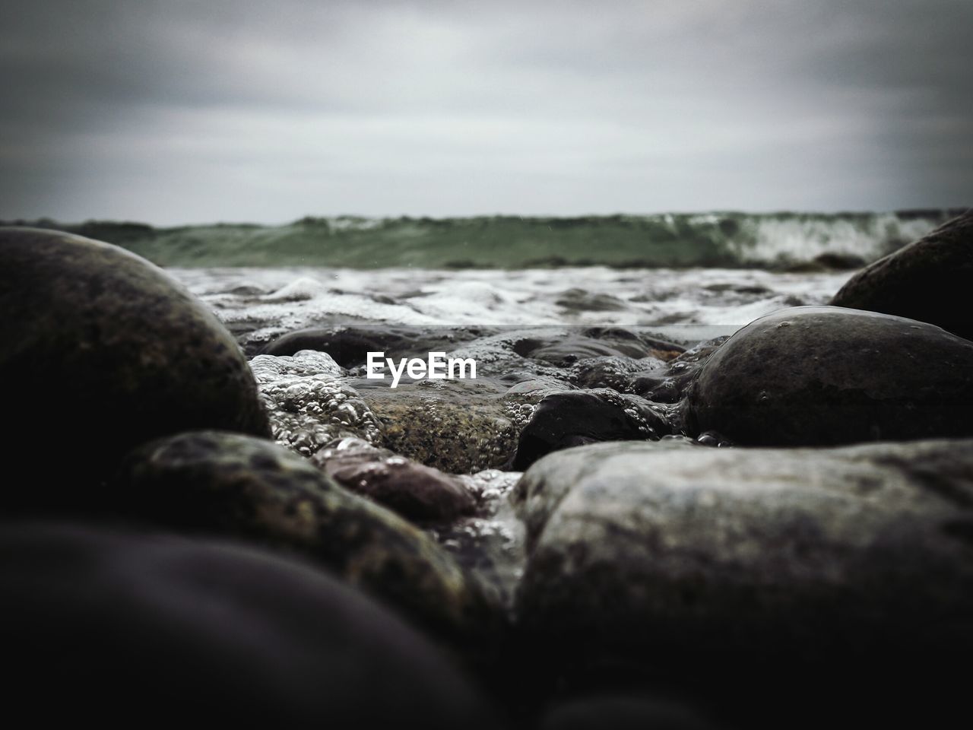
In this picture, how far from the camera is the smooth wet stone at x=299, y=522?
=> Relative to the camera, the smooth wet stone at x=299, y=522 sits at a depth of 30.4 centimeters.
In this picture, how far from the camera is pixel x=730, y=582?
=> Relative to the camera, pixel x=730, y=582 sits at a depth of 28.9 centimeters.
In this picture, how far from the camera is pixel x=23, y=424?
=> Relative to the camera, pixel x=23, y=424 sits at a depth of 35.1 centimeters.
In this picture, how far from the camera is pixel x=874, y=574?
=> Relative to the camera, pixel x=874, y=574 sits at a depth of 28.3 centimeters.
